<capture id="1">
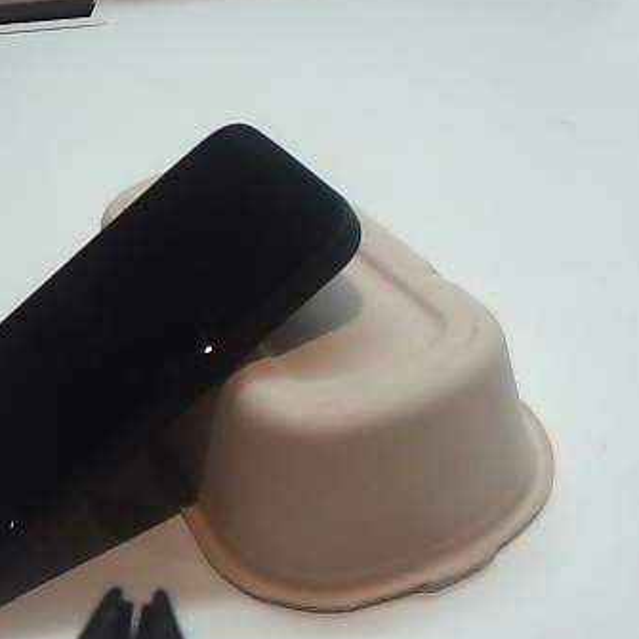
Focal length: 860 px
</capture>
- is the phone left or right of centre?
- Left.
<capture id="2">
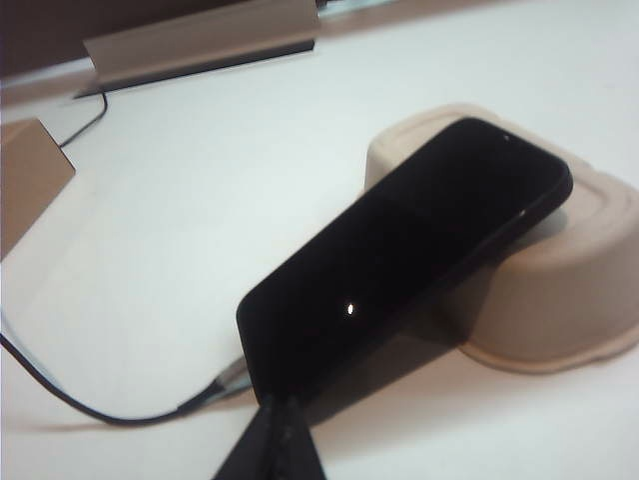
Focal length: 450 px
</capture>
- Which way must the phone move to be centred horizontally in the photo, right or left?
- Left.
